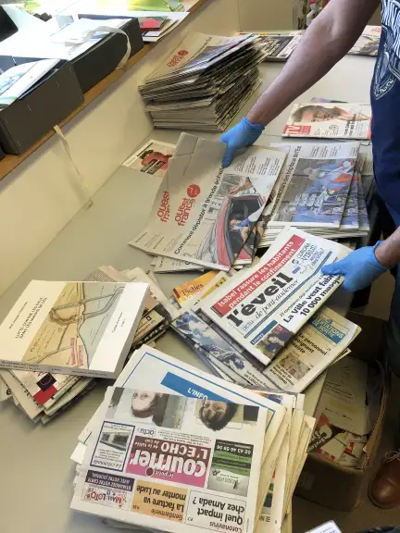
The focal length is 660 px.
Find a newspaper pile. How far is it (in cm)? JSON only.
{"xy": [261, 317], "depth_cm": 116.4}
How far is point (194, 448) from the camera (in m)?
1.016
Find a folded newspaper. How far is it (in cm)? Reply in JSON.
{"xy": [179, 449], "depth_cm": 101.8}
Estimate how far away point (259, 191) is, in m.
1.369
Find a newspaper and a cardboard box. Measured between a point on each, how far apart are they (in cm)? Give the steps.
Newspaper: at (209, 204), depth ~ 138.5 cm
Cardboard box: at (329, 472), depth ~ 138.7 cm
Offset across the image ~ 62.2 cm
Depth offset = 138.7 - 138.5 = 0.2 cm
Distance = sqrt(offset across the image**2 + depth offset**2) = sqrt(62.2**2 + 0.2**2) = 62.2 cm
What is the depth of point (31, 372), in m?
1.140
